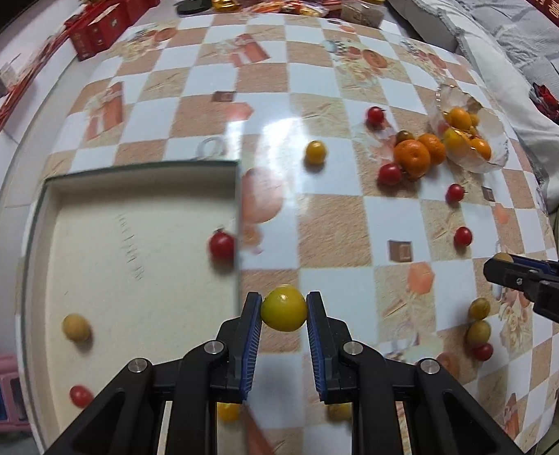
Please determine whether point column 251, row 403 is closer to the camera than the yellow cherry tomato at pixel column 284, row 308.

no

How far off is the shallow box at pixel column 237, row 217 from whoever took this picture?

The camera is 19.1 cm from the shallow box at pixel column 237, row 217.

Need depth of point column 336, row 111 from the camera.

I'd estimate 25.7 cm.

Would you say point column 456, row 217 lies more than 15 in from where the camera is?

no

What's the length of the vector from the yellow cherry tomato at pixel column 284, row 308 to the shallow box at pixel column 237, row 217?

Best guess: 9.9 cm.

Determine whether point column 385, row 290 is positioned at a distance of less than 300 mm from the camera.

yes

